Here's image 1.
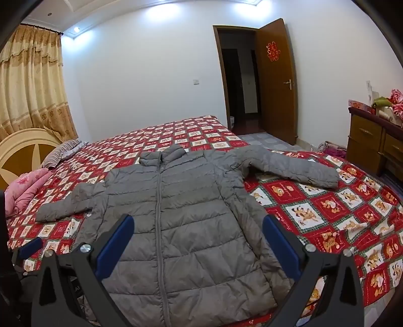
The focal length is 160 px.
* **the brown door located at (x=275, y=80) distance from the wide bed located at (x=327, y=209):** 2.43 m
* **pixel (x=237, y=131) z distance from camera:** 2.93 m
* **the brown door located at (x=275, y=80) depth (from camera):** 1.90 m
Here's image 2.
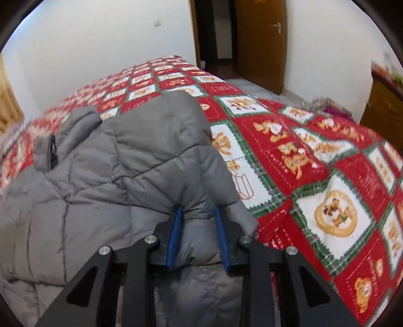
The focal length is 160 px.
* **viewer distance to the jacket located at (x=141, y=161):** 0.15 m
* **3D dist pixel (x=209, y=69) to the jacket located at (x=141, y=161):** 3.10 m
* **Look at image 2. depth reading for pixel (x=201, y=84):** 0.35 m
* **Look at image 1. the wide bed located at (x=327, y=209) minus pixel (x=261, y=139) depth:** -2.17 m
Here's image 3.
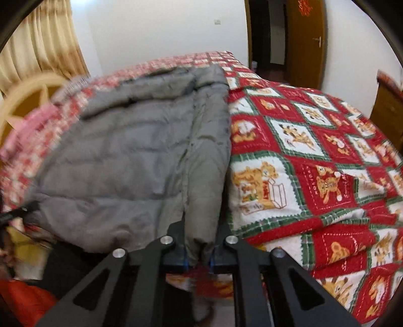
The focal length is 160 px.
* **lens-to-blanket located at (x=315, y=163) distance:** 0.16 m
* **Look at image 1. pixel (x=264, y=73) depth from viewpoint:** 2.10 m
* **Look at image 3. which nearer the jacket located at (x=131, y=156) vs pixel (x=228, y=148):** pixel (x=228, y=148)
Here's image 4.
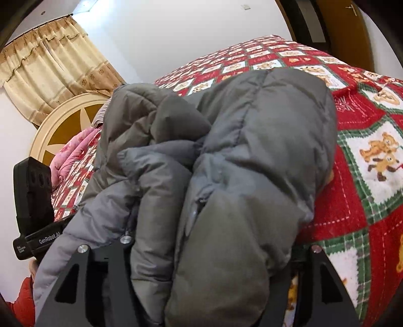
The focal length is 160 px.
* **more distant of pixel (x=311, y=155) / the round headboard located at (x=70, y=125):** the round headboard located at (x=70, y=125)
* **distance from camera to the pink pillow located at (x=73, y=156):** 0.82 m
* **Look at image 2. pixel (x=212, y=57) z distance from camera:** 2.85 m
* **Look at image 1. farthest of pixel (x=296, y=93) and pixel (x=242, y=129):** pixel (x=242, y=129)
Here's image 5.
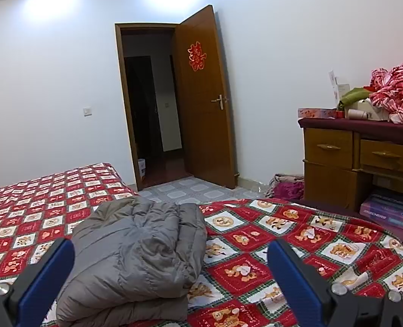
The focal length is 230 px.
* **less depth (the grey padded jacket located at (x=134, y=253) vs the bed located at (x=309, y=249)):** the grey padded jacket
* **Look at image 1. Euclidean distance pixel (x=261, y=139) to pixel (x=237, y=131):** 0.62 m
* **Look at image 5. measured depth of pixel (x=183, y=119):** 3.06 m
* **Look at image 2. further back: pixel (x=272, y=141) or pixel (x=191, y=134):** pixel (x=272, y=141)
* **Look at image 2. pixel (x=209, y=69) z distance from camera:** 2.53 m
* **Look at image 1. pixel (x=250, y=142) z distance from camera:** 2.36 m
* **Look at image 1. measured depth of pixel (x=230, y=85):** 3.41 m
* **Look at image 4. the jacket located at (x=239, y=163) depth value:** 0.07 m
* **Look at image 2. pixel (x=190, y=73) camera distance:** 0.45 m
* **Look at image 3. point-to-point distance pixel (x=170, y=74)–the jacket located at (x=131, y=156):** 0.34 m
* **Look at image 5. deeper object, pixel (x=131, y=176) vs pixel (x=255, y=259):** pixel (x=131, y=176)
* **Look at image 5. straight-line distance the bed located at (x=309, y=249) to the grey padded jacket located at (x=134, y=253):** 0.34 m
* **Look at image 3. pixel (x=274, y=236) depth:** 0.11 m
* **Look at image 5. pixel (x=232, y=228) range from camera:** 0.54 m
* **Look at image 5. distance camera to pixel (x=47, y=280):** 0.07 m
